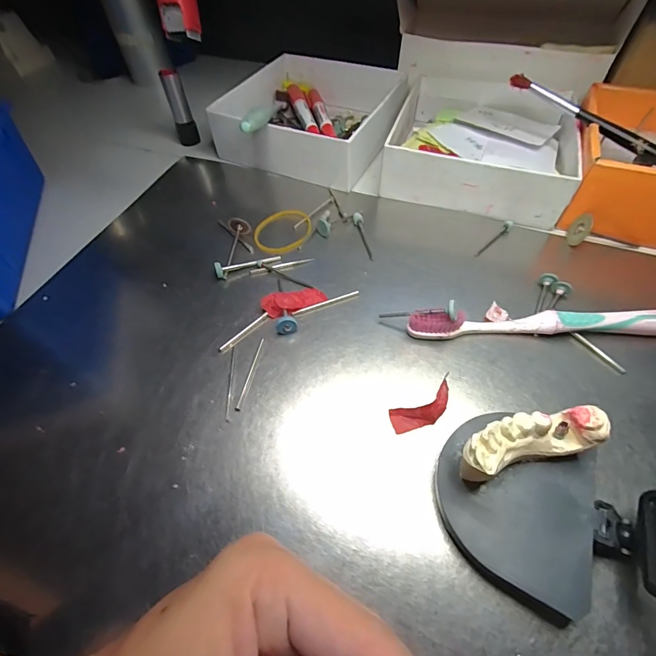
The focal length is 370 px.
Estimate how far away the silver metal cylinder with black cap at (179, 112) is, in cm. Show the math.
Edge pixels: (167, 69), (192, 146)
True size ≈ 7.1 cm
Size in pixels = √((192 - 167)² + (146 - 69)²) = 81 px
Depth = focal length · true size / size in pixels = 370 · 7.1 / 81 = 32.4 cm
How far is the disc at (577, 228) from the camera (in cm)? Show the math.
Edge pixels: (592, 215), (567, 244)
True size ≈ 2.6 cm
Size in pixels = √((592 - 567)² + (244 - 215)²) = 38 px
Depth = focal length · true size / size in pixels = 370 · 2.6 / 38 = 25.3 cm
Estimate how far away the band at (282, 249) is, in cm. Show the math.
Edge pixels: (253, 232), (312, 232)
True size ≈ 4.2 cm
Size in pixels = 312 - 253 = 59 px
Depth = focal length · true size / size in pixels = 370 · 4.2 / 59 = 26.3 cm
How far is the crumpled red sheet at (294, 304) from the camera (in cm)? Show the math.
Edge pixels: (262, 309), (322, 291)
True size ≈ 3.8 cm
Size in pixels = √((322 - 262)² + (309 - 291)²) = 63 px
Depth = focal length · true size / size in pixels = 370 · 3.8 / 63 = 22.3 cm
